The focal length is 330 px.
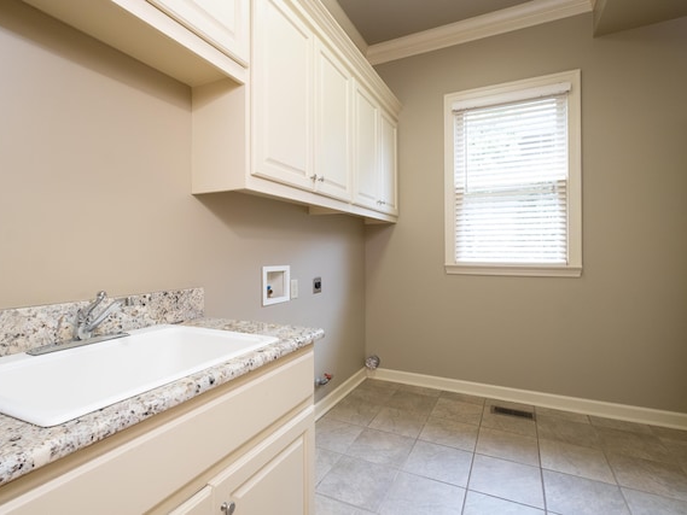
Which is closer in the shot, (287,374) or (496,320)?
(287,374)

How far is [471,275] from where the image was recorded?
2.57 meters

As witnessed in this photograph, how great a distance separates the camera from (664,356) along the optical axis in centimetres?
208

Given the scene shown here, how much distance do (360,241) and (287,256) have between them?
1041 millimetres

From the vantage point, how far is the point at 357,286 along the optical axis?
2.82 metres

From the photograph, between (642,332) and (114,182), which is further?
(642,332)

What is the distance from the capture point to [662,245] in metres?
2.07

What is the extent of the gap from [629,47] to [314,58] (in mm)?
2085

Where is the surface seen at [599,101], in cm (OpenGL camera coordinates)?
(171, 104, -220)

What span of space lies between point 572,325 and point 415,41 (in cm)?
245

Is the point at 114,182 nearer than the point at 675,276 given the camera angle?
Yes

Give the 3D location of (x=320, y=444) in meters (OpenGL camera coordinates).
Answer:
(-0.13, -1.08, -1.94)

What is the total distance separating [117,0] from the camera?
34.6 inches

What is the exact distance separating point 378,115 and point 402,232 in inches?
36.9

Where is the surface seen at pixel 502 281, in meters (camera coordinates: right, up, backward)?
(1.19, -0.18, -2.48)

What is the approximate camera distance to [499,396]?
249 centimetres

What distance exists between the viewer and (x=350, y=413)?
2.30m

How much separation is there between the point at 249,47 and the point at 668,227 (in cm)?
259

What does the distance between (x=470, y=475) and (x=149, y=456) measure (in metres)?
1.60

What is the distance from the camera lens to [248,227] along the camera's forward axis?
1.65m

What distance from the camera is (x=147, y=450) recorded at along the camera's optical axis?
0.62 meters
